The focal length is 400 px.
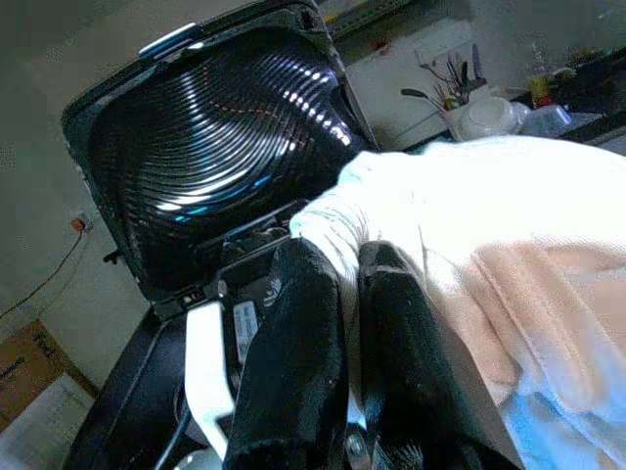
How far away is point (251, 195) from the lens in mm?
687

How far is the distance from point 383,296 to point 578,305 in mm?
46

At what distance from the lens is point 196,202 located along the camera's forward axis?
0.690 metres

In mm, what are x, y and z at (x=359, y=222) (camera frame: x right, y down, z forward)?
(11, -2, 98)

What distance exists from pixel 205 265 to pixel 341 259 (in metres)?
0.737

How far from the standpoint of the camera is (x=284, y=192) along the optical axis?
0.686 metres

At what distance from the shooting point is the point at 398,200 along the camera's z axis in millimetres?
115

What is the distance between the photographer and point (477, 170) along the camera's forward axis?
0.384 feet

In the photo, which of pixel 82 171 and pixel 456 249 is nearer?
pixel 456 249

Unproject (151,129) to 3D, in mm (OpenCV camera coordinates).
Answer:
(-271, -168, 662)

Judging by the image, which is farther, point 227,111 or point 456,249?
point 227,111

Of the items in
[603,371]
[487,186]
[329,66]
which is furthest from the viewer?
[329,66]

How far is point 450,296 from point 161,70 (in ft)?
2.212

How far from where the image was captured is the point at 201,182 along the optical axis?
2.224ft

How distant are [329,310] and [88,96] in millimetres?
744

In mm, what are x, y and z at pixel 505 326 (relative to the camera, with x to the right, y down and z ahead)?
(44, 22, 90)

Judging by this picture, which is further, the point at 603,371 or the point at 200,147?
the point at 200,147

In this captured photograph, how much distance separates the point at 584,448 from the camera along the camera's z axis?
0.280 ft

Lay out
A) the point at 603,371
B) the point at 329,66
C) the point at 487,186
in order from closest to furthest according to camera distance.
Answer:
the point at 603,371
the point at 487,186
the point at 329,66

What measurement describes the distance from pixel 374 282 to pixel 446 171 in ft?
0.198

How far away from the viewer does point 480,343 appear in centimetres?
9.1

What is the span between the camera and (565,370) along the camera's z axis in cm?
8.3

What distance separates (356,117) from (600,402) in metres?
0.603
